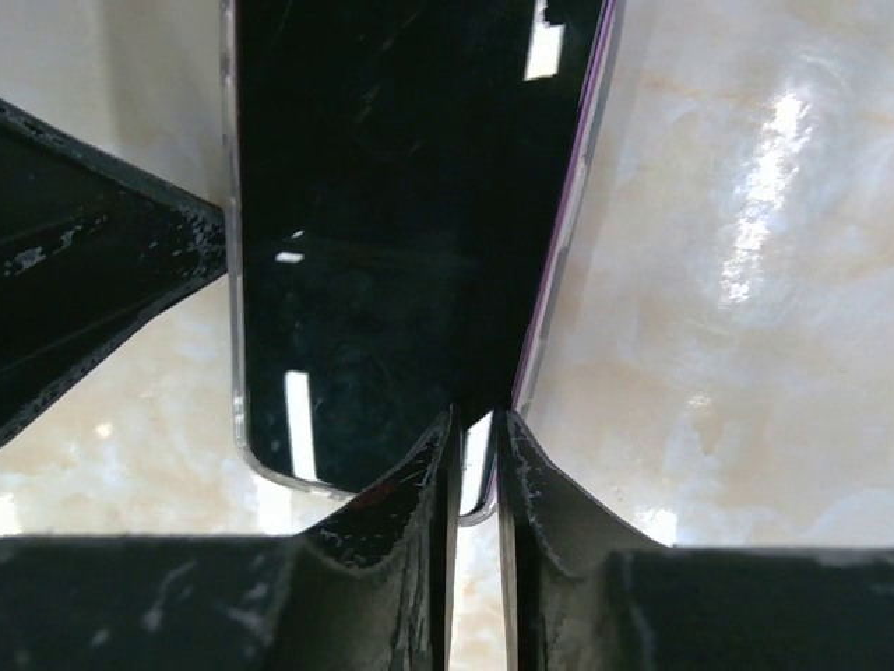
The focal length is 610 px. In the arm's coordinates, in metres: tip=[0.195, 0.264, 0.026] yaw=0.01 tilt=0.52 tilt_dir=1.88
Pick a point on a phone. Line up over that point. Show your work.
Phone: at (409, 105)
Spot straight below the gripper: (478, 422)
Gap right in the picture ≈ -0.013 m
Gap up in the picture ≈ 0.073 m
Picture right, in the arm's axes = (cos(yaw), sin(yaw)) = (cos(0.01), sin(0.01)) = (1.000, 0.010)
Picture up, in the arm's axes = (-sin(yaw), cos(yaw)) = (-0.010, 1.000)
Move = gap right × picture right + gap up × picture up = -0.013 × (1.000, 0.010) + 0.073 × (-0.010, 1.000) = (-0.014, 0.073) m
New position = tip + move = (0.195, 0.264) + (-0.014, 0.073) = (0.181, 0.337) m
Length of the move = √((-0.014)² + 0.073²) = 0.074 m
Already lined up (within 0.02 m)? 0.074 ≥ 0.02, so no
